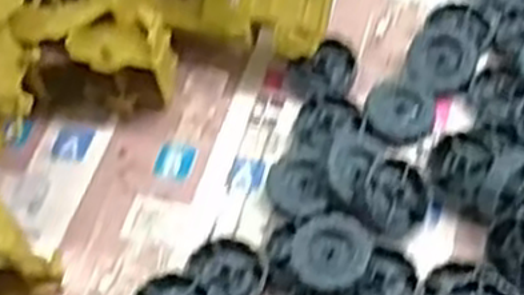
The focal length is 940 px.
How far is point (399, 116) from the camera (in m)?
0.497
